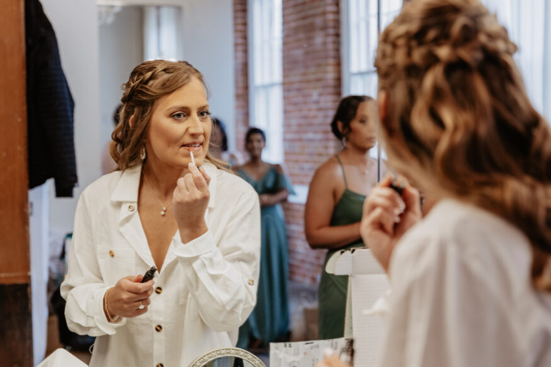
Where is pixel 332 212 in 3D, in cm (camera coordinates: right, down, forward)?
(25, 13, 294)

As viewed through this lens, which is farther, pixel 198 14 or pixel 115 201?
pixel 198 14

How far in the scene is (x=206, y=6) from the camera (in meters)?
2.75

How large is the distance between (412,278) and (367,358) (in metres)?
0.60

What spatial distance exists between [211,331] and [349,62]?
2500 mm

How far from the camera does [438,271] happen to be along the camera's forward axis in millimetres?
698

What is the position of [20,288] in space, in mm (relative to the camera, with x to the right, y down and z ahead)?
(-641, 264, 1717)

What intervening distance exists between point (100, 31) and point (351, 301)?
174 cm

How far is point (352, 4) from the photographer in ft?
12.2

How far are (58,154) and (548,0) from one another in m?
2.52

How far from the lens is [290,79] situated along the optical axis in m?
3.46

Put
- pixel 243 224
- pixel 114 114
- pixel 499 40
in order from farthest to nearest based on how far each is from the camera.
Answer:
pixel 114 114 → pixel 243 224 → pixel 499 40

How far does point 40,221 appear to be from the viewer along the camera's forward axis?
3025mm

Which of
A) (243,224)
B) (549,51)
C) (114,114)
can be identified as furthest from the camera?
(549,51)

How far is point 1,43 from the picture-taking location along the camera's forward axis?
1.69 m

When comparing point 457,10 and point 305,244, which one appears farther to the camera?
point 305,244

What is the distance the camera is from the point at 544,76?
3519 mm

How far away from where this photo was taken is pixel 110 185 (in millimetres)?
1698

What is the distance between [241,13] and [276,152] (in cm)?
84

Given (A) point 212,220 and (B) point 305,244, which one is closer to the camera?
(A) point 212,220

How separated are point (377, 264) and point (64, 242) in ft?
6.50

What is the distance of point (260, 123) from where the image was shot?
3.23m

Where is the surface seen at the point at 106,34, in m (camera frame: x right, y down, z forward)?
(-0.67, -0.59, 2.72)
